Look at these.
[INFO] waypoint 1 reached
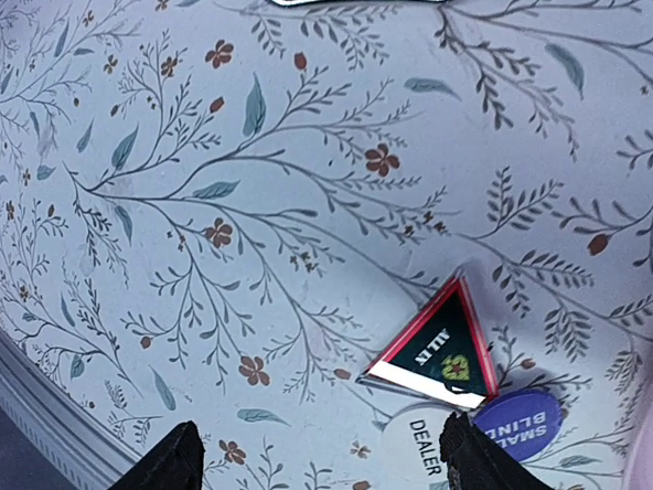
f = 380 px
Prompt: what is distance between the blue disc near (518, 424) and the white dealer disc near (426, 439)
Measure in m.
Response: 0.045

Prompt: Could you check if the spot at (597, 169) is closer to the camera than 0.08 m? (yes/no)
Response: no

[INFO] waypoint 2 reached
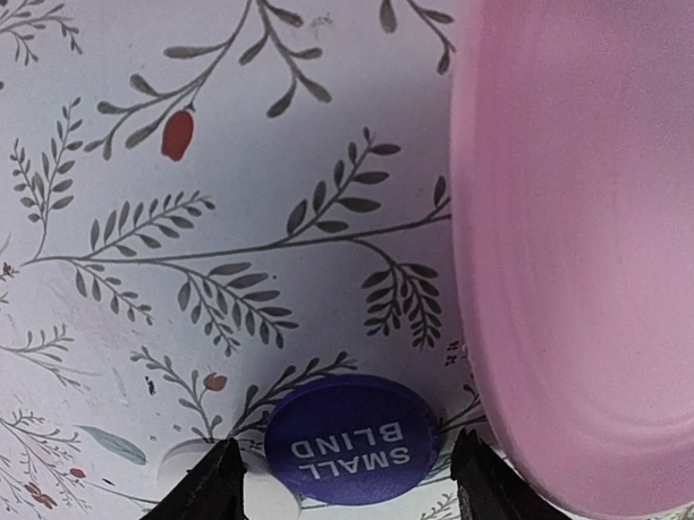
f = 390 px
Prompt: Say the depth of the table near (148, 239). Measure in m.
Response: 0.081

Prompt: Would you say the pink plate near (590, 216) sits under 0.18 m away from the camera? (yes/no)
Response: yes

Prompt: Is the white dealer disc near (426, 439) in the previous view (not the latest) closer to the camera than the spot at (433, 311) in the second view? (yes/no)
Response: no

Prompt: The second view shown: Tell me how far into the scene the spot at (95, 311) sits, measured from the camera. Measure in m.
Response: 0.087

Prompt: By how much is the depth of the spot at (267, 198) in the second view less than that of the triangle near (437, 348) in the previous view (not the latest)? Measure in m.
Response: 0.074

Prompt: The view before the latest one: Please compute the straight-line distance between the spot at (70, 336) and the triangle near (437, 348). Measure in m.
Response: 0.262

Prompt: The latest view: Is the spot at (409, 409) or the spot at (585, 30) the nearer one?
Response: spot at (585, 30)

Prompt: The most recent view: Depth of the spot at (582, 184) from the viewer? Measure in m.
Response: 0.073

